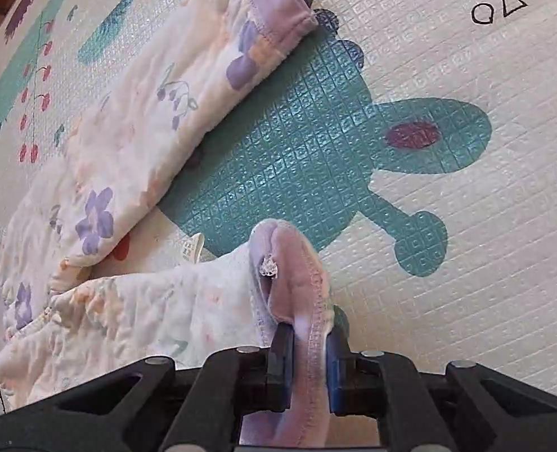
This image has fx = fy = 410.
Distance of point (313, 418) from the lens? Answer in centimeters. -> Its depth is about 13.4 centimeters.
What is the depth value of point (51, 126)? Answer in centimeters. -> The depth is 42.8 centimeters.
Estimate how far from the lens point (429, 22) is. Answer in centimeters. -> 18.9 centimeters or so.
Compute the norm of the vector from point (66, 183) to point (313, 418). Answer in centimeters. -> Best guess: 31.0 centimeters.
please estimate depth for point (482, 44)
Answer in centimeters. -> About 17.3 centimeters from the camera.
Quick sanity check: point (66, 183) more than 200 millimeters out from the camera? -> yes
